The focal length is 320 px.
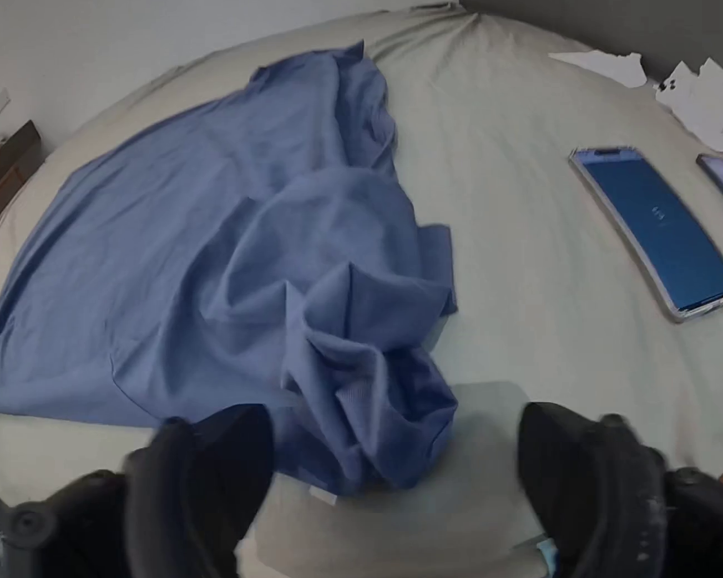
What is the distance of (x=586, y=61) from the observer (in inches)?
13.30

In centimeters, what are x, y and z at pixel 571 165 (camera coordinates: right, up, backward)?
(16.0, 9.4, -19.2)

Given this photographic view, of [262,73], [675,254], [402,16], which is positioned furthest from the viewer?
[402,16]

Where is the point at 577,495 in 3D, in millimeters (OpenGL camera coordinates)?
(62, -64, -66)

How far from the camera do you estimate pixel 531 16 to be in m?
0.524

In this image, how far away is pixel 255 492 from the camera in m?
0.107

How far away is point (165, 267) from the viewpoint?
8.21 inches

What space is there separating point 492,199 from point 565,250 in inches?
2.30

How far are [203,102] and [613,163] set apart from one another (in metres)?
0.583

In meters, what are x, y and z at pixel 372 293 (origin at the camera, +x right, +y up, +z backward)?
(0.006, -0.002, -0.160)

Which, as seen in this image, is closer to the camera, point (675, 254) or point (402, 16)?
point (675, 254)

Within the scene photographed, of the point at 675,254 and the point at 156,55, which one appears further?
the point at 156,55

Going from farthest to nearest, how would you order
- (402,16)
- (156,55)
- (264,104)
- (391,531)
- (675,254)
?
1. (156,55)
2. (402,16)
3. (264,104)
4. (675,254)
5. (391,531)

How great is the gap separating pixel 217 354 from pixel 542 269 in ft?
0.669

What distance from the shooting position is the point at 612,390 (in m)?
0.107

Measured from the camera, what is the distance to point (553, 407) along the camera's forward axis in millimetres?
103

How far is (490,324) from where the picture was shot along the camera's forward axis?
140mm

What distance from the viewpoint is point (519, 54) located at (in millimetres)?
375

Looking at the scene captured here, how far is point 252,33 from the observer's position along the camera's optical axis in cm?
96.6

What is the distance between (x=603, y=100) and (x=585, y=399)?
0.365 m

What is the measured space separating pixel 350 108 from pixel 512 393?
0.297 meters

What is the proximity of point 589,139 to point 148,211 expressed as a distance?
1.403 feet
